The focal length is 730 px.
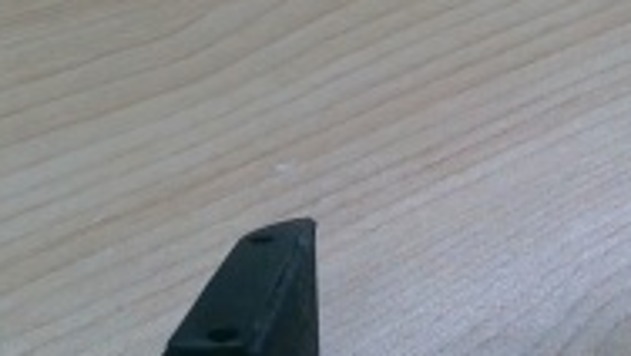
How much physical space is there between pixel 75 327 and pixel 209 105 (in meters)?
0.058

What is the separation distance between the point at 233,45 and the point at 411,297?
82mm

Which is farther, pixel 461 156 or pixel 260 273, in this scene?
pixel 461 156

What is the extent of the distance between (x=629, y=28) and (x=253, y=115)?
96 mm

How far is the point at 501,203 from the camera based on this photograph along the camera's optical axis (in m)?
0.144

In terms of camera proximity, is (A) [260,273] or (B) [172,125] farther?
(B) [172,125]

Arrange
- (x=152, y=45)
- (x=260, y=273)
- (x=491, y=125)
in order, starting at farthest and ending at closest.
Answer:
(x=152, y=45)
(x=491, y=125)
(x=260, y=273)

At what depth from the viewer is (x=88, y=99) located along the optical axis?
0.172 m

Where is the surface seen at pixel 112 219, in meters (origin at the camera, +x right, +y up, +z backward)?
(-0.039, -0.009, -0.149)

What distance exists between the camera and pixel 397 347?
12.5 centimetres

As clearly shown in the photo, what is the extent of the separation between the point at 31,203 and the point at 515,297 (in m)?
0.097

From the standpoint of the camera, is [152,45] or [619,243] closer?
[619,243]

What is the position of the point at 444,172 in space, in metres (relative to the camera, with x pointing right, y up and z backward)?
(0.027, 0.001, -0.151)

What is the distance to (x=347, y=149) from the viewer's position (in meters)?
0.157

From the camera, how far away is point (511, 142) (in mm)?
155

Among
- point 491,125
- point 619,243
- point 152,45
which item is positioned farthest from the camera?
point 152,45

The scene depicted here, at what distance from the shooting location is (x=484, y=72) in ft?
0.556

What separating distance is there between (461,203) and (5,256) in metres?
0.089

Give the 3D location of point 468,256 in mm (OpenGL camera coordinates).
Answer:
(30, -15, -136)

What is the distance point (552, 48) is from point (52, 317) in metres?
0.125

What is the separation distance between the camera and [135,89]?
0.174m

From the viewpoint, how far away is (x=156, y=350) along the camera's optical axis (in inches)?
5.10

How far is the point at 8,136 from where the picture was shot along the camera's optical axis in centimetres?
16.7
